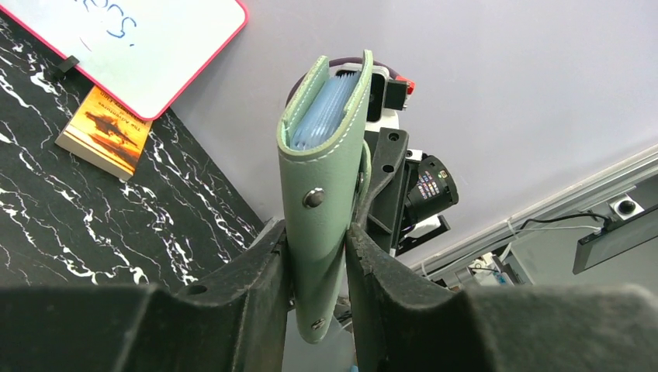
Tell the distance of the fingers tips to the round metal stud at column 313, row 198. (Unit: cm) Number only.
5.5

